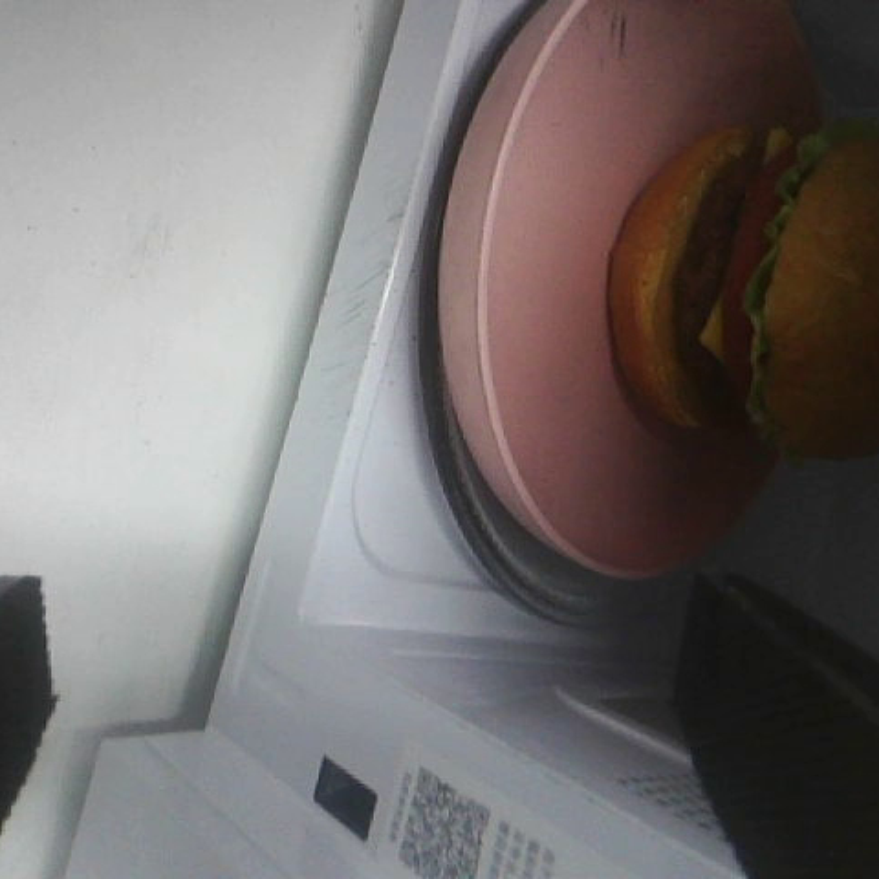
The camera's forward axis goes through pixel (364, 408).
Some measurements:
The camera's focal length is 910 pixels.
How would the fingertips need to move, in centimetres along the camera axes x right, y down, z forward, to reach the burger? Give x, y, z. (12.4, -7.4, 15.4)
